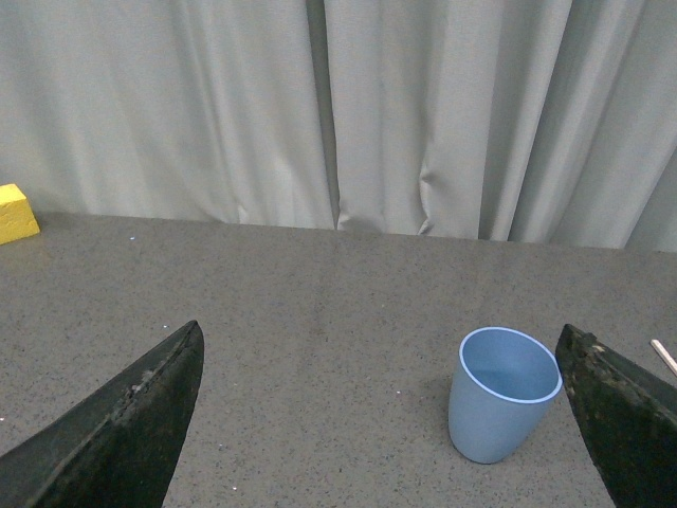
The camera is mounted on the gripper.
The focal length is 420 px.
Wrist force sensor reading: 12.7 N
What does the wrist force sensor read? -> The wrist force sensor reads 12.7 N.
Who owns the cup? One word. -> Unknown
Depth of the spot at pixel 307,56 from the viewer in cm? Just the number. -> 54
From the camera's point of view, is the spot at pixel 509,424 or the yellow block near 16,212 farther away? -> yellow block near 16,212
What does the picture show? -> A blue cup-like container stands on a speckled grey-brown surface between two dark gripper fingers, with a yellow object at the left edge, a thin pale stick at the right and a light grey curtain behind.
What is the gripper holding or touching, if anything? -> It doesn't seem to be gripping anything, though its right finger is at the rim of the blue cup and may be touching it.
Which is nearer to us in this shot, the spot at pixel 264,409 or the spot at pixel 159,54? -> spot at pixel 264,409
